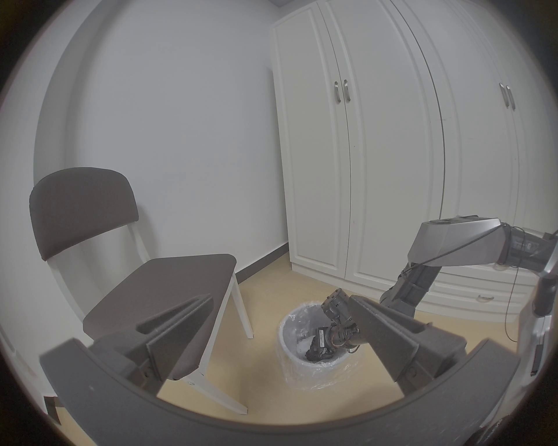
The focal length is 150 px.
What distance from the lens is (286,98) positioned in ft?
2.302

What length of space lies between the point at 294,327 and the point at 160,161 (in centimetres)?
87.1

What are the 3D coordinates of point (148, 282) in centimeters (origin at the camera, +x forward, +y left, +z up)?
(32.5, 36.9, -16.7)

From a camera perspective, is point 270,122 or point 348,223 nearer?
point 348,223

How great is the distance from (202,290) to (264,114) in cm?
115.6

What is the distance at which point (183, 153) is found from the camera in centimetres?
62.3

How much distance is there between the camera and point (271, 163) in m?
1.087

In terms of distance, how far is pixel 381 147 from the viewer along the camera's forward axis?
1.669 feet

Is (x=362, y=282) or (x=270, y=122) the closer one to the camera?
(x=362, y=282)

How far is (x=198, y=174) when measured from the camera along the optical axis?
0.700 metres

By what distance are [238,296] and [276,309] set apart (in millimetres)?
345

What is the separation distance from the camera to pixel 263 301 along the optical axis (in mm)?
818

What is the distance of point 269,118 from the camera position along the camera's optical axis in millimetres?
999

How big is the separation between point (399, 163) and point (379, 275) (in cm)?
53.8

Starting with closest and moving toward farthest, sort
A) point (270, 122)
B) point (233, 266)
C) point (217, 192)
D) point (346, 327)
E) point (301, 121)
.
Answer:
point (346, 327) < point (233, 266) < point (301, 121) < point (217, 192) < point (270, 122)

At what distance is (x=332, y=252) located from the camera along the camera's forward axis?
0.815m

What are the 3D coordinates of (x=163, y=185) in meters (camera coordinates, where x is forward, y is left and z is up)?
(0.580, 0.530, 0.178)

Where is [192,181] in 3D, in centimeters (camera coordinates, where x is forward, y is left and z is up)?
(68.3, 43.6, 21.3)

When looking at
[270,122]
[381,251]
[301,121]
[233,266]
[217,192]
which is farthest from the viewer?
[270,122]

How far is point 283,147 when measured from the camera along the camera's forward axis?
0.821m

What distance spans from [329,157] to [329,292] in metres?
0.754

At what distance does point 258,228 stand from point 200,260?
655 millimetres

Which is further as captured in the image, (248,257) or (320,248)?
(248,257)
